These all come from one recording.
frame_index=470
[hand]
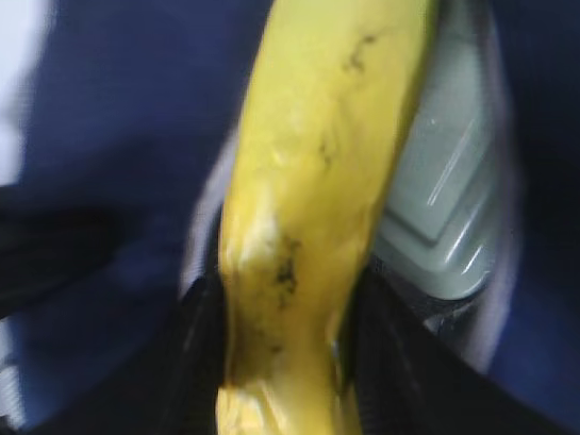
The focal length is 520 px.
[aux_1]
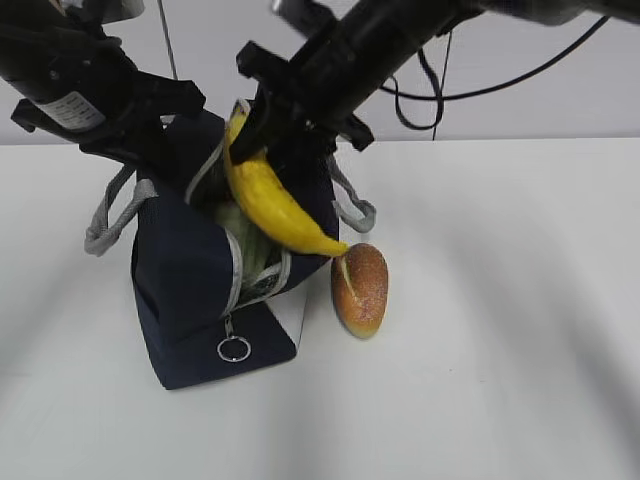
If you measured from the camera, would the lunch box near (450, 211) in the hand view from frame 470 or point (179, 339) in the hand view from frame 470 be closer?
point (179, 339) in the hand view from frame 470

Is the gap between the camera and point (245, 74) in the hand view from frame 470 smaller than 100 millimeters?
No.

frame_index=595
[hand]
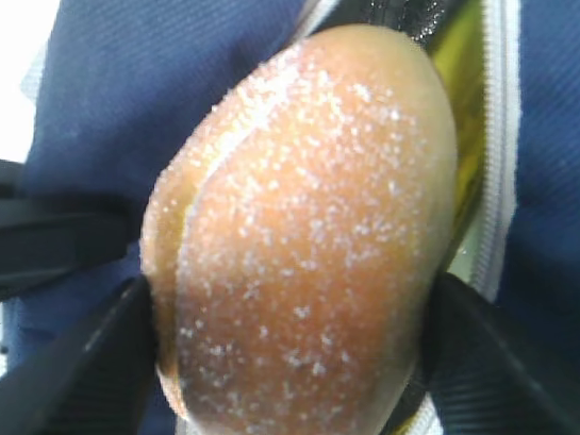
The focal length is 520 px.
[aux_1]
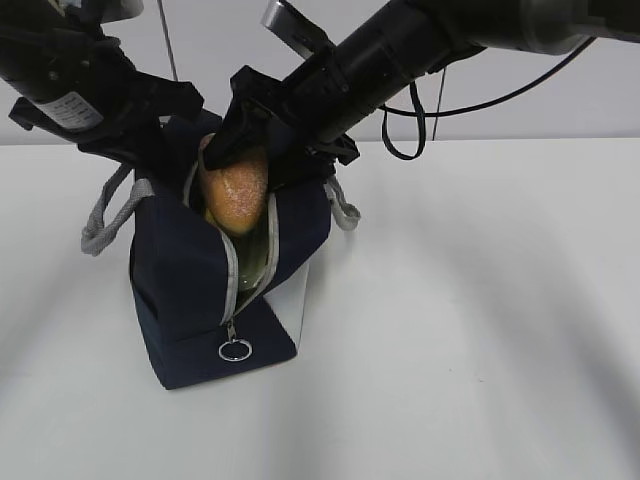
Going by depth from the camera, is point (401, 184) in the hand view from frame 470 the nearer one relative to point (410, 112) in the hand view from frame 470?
No.

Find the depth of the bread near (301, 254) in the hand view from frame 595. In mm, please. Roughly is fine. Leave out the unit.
91

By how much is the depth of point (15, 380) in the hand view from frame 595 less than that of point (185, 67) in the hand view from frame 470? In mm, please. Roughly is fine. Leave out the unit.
75

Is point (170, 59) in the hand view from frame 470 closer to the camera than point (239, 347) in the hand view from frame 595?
No.

